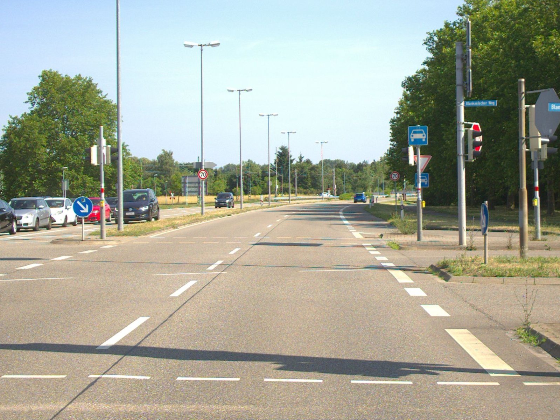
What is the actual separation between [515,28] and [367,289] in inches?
1979

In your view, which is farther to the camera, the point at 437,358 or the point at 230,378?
the point at 437,358

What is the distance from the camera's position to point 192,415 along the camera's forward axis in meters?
8.16

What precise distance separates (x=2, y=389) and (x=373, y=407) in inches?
115

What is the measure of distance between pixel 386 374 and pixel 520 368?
133 centimetres

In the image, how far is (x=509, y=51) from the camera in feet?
222

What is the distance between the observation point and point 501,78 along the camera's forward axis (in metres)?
67.1

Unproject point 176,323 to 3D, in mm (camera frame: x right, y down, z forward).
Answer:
(-1185, 1301, 13787)

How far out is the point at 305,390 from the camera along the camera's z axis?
9.29 metres

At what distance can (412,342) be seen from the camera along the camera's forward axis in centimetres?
1235

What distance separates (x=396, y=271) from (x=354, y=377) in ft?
42.6

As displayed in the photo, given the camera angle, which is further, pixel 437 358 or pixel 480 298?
pixel 480 298

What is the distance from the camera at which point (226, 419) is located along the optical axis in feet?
26.5

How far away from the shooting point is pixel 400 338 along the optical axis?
12.7m

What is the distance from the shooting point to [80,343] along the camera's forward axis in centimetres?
1194

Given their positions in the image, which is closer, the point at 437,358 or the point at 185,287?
the point at 437,358

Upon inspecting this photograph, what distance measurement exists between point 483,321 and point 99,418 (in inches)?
290

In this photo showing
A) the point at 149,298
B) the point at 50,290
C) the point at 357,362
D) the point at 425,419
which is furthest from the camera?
the point at 50,290

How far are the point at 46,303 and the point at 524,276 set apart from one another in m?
8.16

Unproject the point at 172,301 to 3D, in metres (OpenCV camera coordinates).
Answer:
(-1.49, 1.26, 16.59)

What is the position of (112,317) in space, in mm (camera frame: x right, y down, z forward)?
(-2016, 1284, 14458)

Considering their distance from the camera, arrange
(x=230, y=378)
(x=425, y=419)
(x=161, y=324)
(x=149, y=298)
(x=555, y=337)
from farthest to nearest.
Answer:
(x=149, y=298) > (x=161, y=324) > (x=555, y=337) > (x=230, y=378) > (x=425, y=419)

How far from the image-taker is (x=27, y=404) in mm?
8591
